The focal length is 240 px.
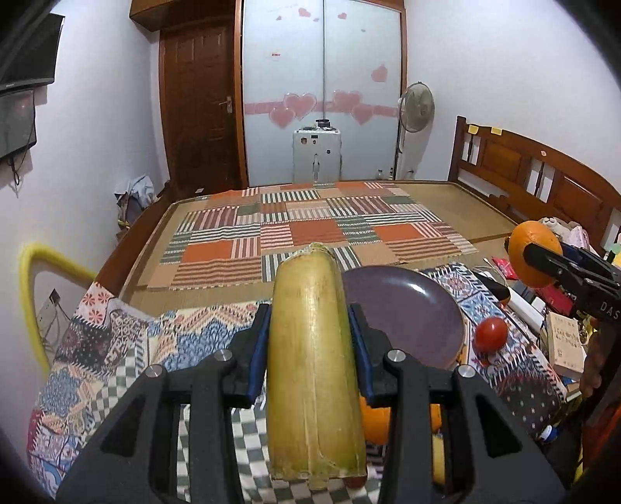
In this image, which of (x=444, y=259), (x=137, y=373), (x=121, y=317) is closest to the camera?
(x=137, y=373)

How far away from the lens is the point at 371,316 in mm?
291

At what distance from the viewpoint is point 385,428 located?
5.06 inches

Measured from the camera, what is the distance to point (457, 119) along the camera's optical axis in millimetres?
1294

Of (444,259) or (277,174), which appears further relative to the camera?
(277,174)

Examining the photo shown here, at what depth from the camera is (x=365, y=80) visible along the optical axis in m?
1.73

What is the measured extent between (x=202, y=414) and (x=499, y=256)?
1033 millimetres

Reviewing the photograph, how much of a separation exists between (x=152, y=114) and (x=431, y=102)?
2.76 metres

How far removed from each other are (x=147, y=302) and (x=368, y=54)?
2.40 meters

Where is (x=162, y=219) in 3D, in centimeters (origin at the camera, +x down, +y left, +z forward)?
(-14.7, 70.8, 96.9)

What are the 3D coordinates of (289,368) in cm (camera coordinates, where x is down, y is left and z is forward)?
(4.2, 0.8, 7.8)

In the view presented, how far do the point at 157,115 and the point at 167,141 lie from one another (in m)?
0.35

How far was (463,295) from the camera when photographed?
321mm

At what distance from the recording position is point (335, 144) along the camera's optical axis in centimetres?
164.1

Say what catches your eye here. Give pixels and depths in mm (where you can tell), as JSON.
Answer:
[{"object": "wooden headboard", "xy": [543, 182]}, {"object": "striped patchwork mat", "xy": [310, 233], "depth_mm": 859}, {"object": "plate", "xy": [411, 310], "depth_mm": 292}, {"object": "red tomato", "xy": [490, 334], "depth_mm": 212}]

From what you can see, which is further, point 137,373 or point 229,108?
point 229,108

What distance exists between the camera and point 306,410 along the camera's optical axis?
65 millimetres

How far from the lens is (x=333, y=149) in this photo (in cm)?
166.0
